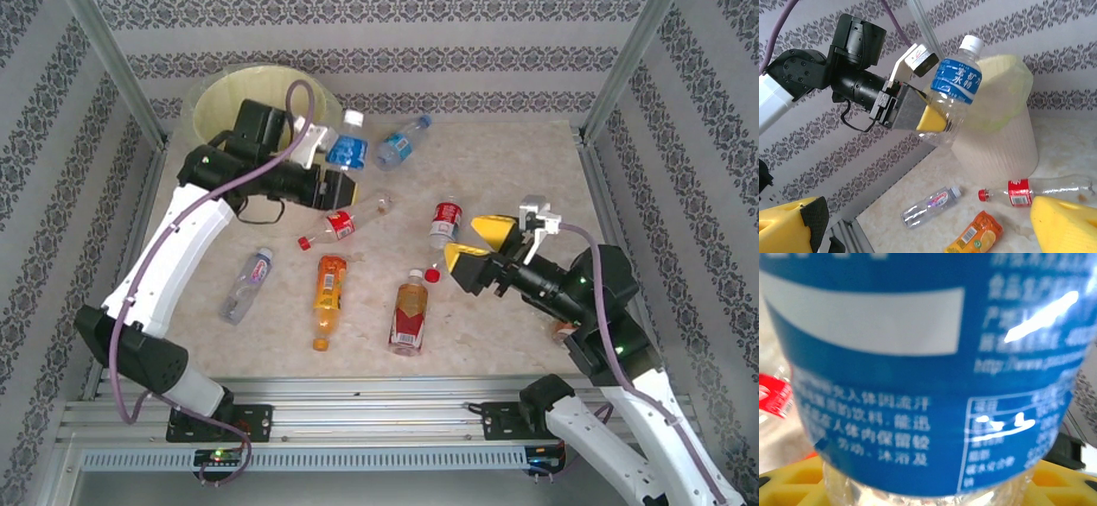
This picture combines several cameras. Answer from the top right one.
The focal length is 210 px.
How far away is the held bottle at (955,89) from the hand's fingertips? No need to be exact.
~204 mm
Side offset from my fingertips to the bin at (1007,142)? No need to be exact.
188 mm right
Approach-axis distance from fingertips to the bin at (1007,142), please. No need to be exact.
~357 mm
